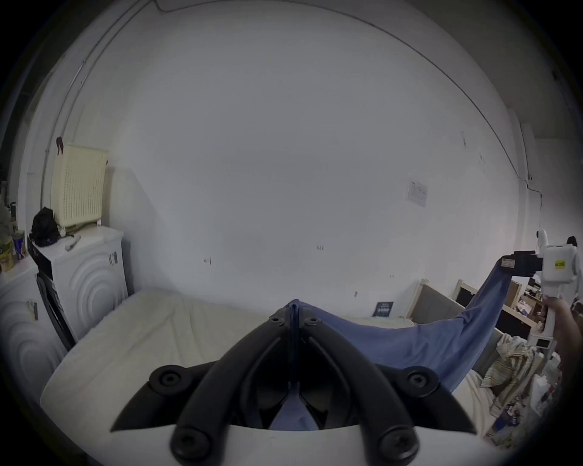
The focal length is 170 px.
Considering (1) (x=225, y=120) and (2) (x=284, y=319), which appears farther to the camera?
(1) (x=225, y=120)

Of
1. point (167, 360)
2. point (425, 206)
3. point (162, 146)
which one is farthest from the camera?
point (425, 206)

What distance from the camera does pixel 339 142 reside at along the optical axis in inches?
35.51

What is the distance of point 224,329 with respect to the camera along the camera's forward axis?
747mm

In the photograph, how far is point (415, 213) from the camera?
1.055 metres

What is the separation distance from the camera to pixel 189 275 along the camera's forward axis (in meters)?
0.933

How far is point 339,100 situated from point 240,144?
669 mm

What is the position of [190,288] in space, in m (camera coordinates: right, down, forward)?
(-0.642, 0.348, 0.946)

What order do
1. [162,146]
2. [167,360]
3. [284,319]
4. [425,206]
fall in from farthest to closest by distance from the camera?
[425,206] > [162,146] > [167,360] > [284,319]

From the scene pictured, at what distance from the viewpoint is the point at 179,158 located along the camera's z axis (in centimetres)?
80.5

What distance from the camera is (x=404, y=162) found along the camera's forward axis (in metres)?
0.977

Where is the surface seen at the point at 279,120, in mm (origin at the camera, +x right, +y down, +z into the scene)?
(-70, -631, 836)

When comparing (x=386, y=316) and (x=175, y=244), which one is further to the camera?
(x=386, y=316)

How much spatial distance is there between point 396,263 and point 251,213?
41.04 inches

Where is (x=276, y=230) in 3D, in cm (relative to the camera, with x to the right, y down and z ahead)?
(-8.4, -1.6, 95.0)

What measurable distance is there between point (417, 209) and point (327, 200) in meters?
0.730

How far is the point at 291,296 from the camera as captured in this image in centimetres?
103.2

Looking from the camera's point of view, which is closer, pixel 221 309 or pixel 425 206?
pixel 221 309

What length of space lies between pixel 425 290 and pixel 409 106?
145.2 centimetres

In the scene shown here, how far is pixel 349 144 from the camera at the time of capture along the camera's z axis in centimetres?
91.1

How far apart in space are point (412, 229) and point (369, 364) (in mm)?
1330

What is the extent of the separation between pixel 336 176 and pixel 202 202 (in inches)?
30.26

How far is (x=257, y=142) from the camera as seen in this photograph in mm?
847
